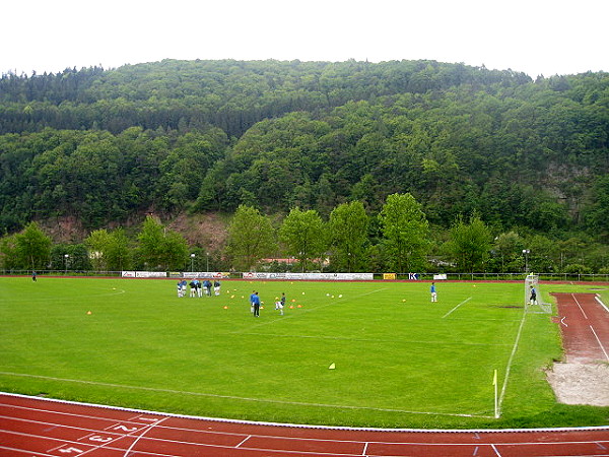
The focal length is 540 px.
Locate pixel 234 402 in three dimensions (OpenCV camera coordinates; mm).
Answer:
(-2168, 5427, 16922)

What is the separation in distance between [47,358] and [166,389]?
797 centimetres

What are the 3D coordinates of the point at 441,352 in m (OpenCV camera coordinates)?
(6.04, 5.50, 24.02)

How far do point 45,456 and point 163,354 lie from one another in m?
10.9

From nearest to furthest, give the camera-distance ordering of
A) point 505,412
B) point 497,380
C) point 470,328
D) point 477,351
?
point 505,412, point 497,380, point 477,351, point 470,328

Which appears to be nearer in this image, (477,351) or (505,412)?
(505,412)

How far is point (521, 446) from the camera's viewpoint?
13391mm

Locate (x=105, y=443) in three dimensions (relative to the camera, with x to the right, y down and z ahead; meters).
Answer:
(-5.07, 5.46, 13.80)

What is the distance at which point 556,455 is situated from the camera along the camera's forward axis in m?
12.8

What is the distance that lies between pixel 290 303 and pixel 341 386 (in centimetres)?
2841

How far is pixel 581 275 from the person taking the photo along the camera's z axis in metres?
79.8

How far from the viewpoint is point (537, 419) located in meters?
15.1

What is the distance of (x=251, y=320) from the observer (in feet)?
115

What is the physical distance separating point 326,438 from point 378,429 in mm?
1502

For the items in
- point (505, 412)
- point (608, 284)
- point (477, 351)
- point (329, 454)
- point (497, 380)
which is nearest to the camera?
point (329, 454)

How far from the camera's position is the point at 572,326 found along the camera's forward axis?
1267 inches

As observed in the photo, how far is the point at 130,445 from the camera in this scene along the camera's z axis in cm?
1371

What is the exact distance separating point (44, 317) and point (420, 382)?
27.6 metres

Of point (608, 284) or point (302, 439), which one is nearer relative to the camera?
point (302, 439)

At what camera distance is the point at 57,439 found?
14188 millimetres

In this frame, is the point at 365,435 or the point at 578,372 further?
the point at 578,372

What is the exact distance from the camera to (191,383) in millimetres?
19078

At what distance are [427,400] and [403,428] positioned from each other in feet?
8.14
